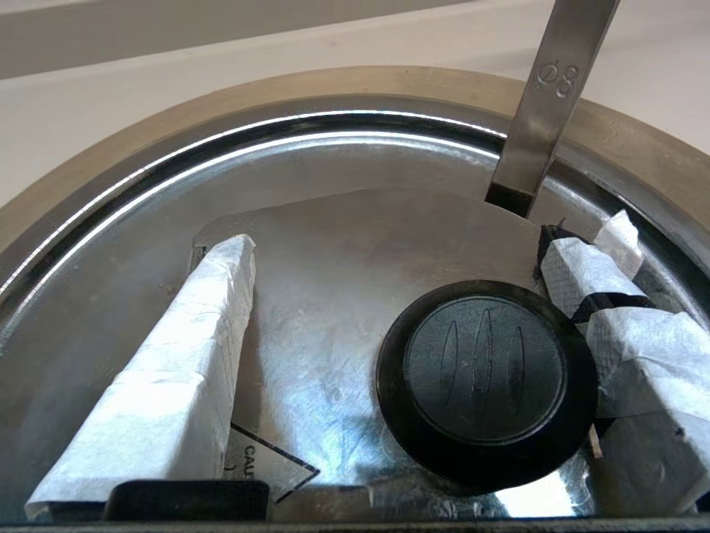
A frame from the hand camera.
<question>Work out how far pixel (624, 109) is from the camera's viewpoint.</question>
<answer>0.204 m.</answer>
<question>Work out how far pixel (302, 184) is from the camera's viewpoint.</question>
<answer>0.168 m.</answer>
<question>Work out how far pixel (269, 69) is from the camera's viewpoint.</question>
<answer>0.228 m.</answer>
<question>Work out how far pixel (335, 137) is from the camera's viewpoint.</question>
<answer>0.186 m.</answer>
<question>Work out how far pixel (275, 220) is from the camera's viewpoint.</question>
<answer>0.150 m.</answer>
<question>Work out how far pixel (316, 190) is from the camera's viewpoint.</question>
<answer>0.163 m.</answer>
